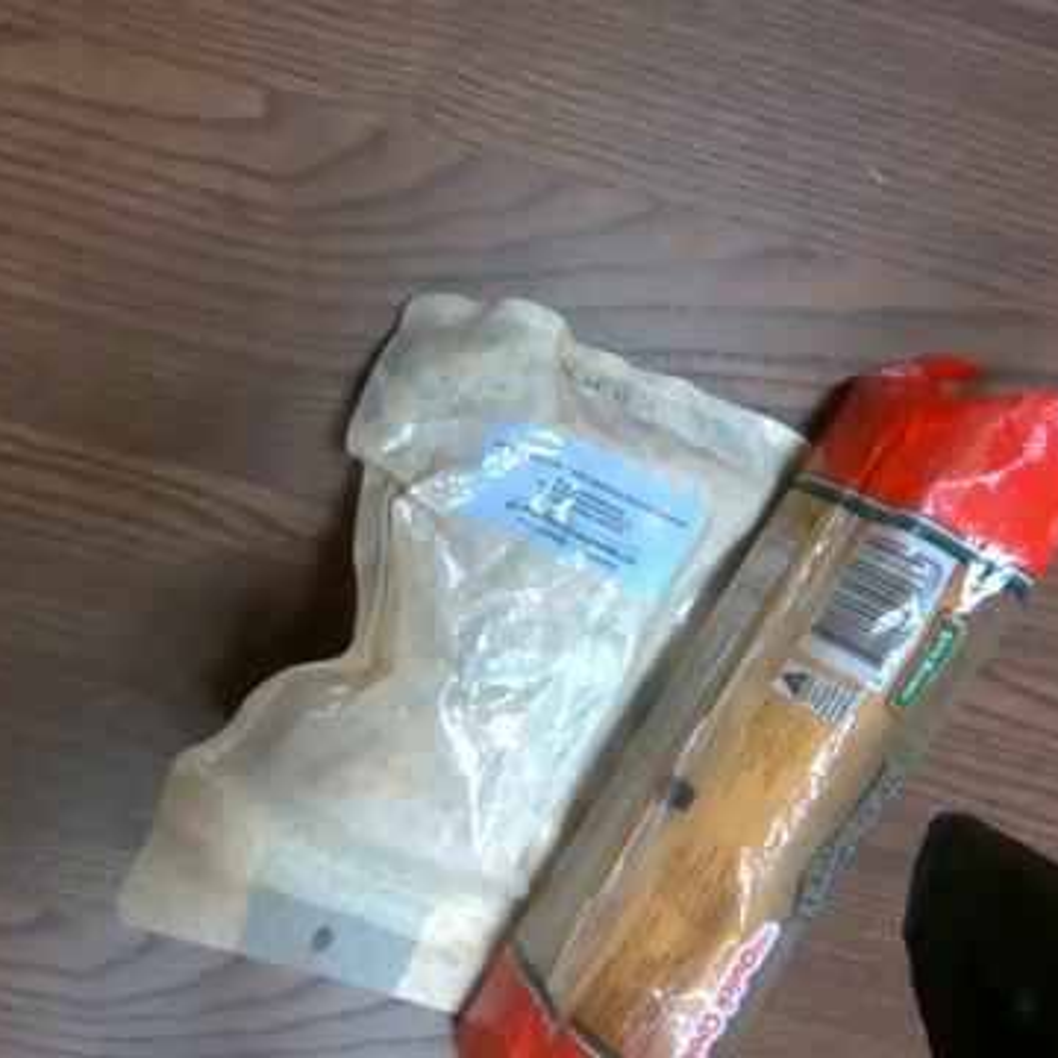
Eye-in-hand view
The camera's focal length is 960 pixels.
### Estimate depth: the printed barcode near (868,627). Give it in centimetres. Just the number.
27.1

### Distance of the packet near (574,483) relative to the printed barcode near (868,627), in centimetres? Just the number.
9.3

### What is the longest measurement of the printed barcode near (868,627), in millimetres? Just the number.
42

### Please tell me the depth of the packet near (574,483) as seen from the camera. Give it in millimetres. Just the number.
286

